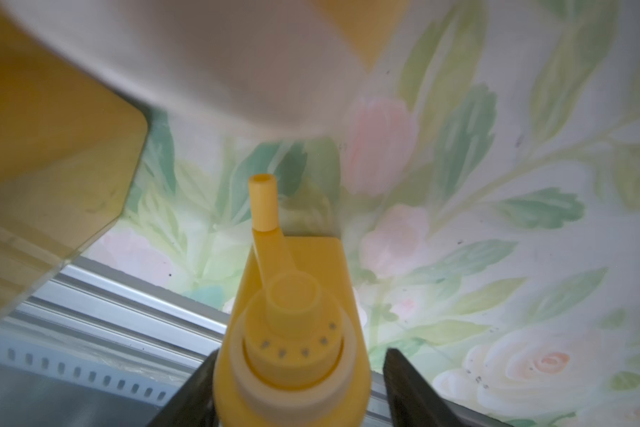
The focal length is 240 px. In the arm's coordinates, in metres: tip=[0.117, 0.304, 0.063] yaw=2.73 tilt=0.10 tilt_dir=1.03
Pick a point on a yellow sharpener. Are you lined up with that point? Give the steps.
Yellow sharpener: pixel (293, 368)
Going straight down, the gripper lands at: (308, 264)
Gap right in the image ≈ -0.003 m
Gap up in the image ≈ 0.034 m, after correcting for the viewing angle (in raw pixels, the point is below the landing spot)
Image right, in the arm's axes = (cos(yaw), sin(yaw)) = (cos(2.73), sin(2.73)) = (-0.916, 0.400)
Image up, in the arm's axes = (-sin(yaw), cos(yaw)) = (-0.400, -0.916)
Move = gap right × image right + gap up × image up = -0.003 × (-0.916, 0.400) + 0.034 × (-0.400, -0.916) = (-0.011, -0.032) m
Target = tip + move = (0.117, 0.304) + (-0.011, -0.032) = (0.106, 0.272) m
Distance to move = √((-0.011)² + (-0.032)²) = 0.034 m
Lined up (within 0.02 m)? 0.034 ≥ 0.02, so no
